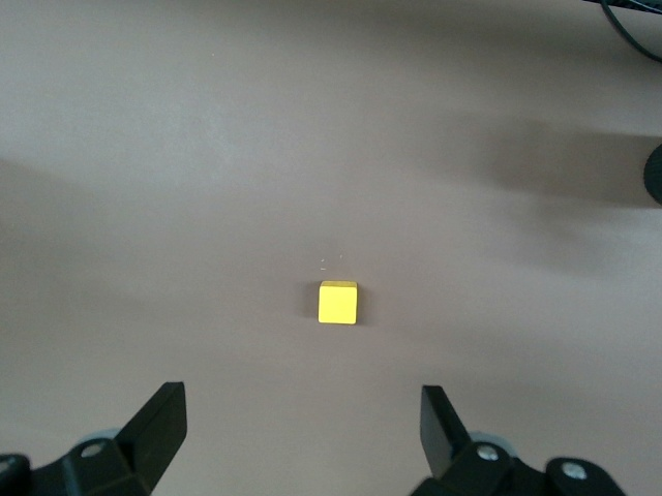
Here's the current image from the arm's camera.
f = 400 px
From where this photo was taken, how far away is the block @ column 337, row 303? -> about 20.9 inches
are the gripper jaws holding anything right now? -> No, there's nothing between the jaws.
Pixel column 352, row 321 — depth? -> about 20.9 inches
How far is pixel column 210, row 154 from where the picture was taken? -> about 22.5 inches
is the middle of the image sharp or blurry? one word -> Sharp
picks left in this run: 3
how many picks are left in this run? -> There are 3 picks left in this run.
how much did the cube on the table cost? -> Can't tell the cube's price from a photo.
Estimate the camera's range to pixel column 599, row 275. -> about 21.8 inches
